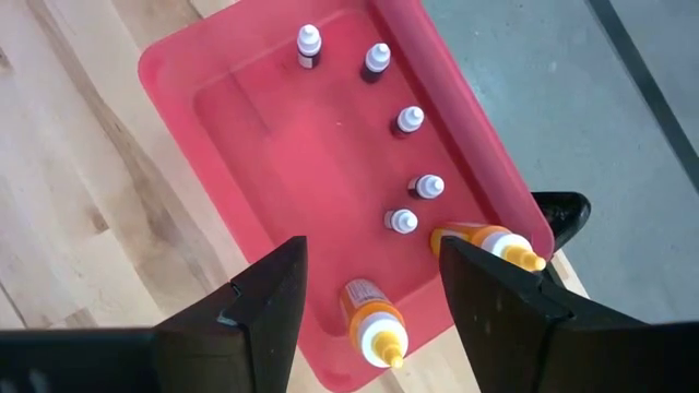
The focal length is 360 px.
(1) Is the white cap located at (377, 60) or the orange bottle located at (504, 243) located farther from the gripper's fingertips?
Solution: white cap
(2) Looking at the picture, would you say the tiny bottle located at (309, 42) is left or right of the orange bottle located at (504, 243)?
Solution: left
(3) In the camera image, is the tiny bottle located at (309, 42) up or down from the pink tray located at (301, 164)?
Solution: up
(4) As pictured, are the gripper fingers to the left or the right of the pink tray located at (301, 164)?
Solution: right
